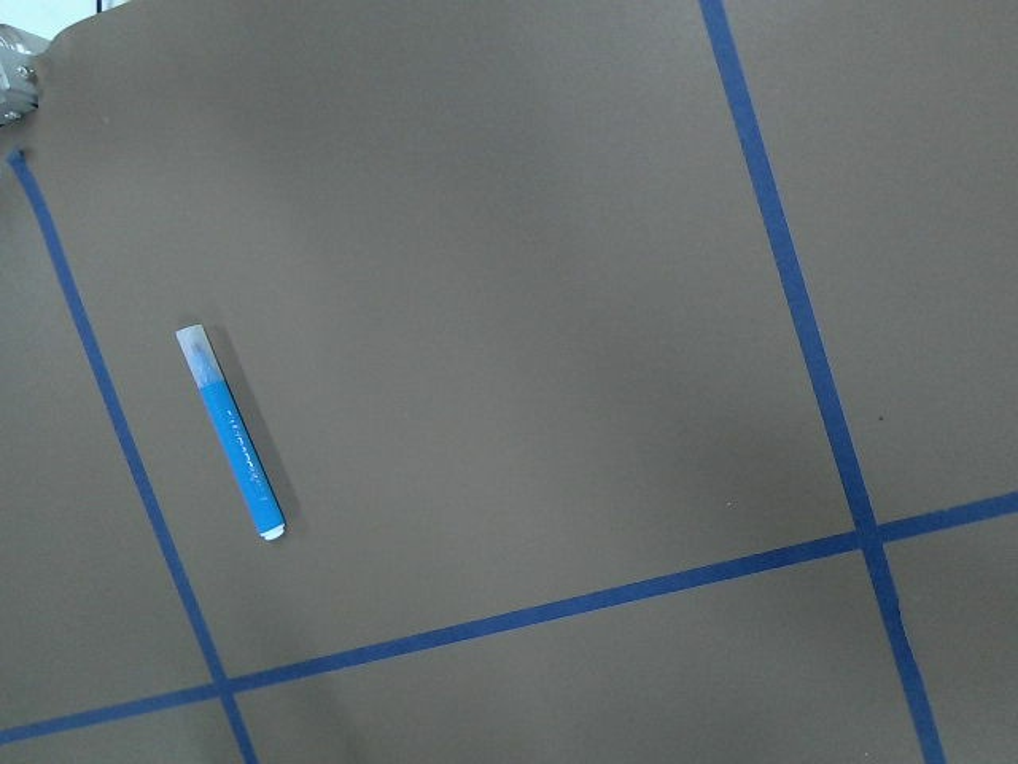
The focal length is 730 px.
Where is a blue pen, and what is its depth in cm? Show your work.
Location: (193, 338)
Edges: (187, 326), (276, 537)
Apparent size = sqrt((276 - 187)^2 + (537 - 326)^2) = 229 px
Actual size: about 13.4 cm
Distance = focal length * actual size / apparent size = 730 * 13.4 / 229 = 42.7 cm
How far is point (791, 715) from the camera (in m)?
0.39
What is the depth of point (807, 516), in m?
0.38
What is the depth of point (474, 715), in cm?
43.2
